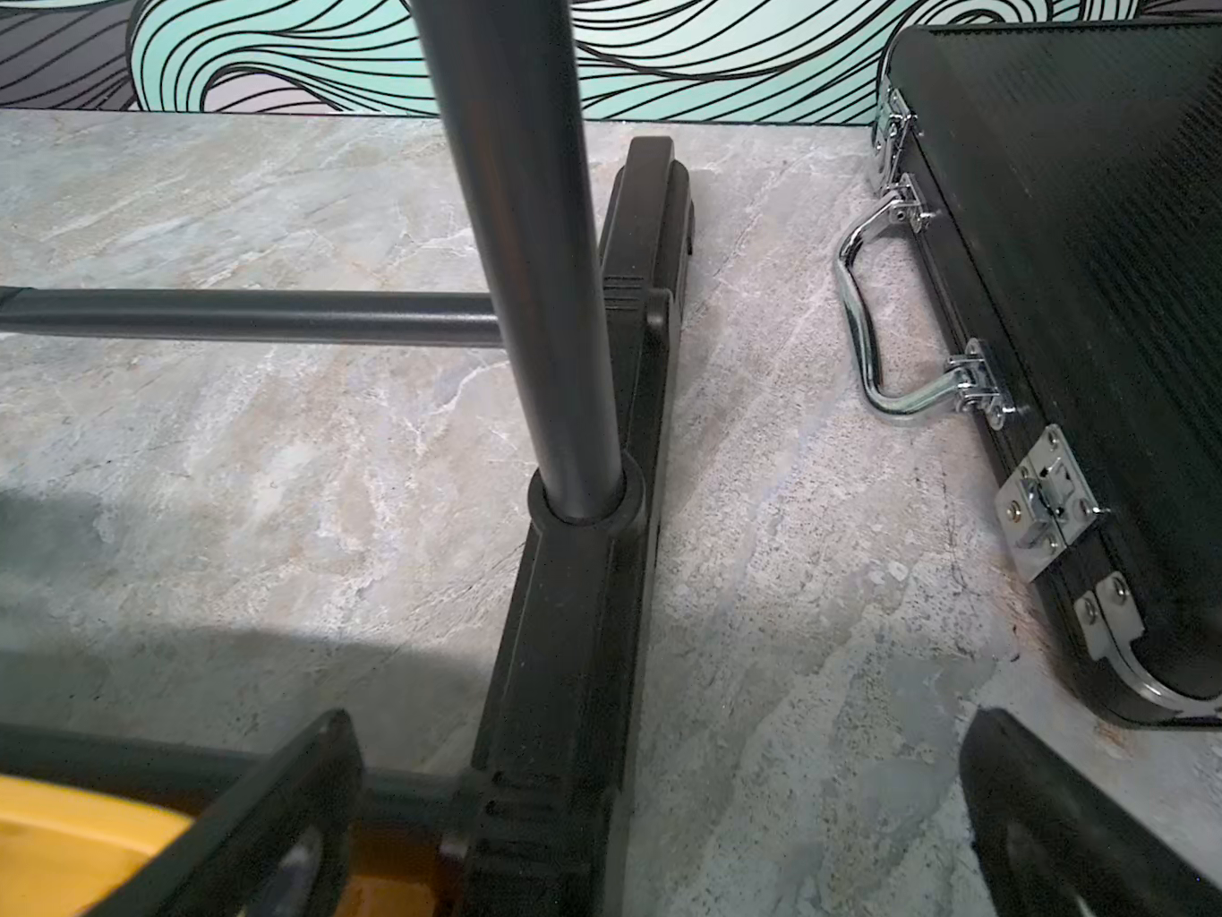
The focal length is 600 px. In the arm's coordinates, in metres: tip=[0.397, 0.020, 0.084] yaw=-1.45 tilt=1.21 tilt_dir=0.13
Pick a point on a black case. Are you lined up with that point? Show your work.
Black case: pixel (1203, 242)
Where the gripper would land, going straight down: (653, 850)
Gap right in the image ≈ 0.182 m
Gap up in the image ≈ 0.148 m
Image right, in the arm's axes = (cos(yaw), sin(yaw)) = (cos(-1.45), sin(-1.45)) = (0.121, -0.993)
Image up, in the arm's axes = (-sin(yaw), cos(yaw)) = (0.993, 0.121)
Move = gap right · image right + gap up · image up = 0.182 · (0.121, -0.993) + 0.148 · (0.993, 0.121) = (0.169, -0.163) m
Target = tip + move = (0.397, 0.020) + (0.169, -0.163) = (0.566, -0.143) m
Length of the move = √(0.169² + (-0.163)²) = 0.235 m
Lined up (within 0.02 m)? 0.235 ≥ 0.02, so no
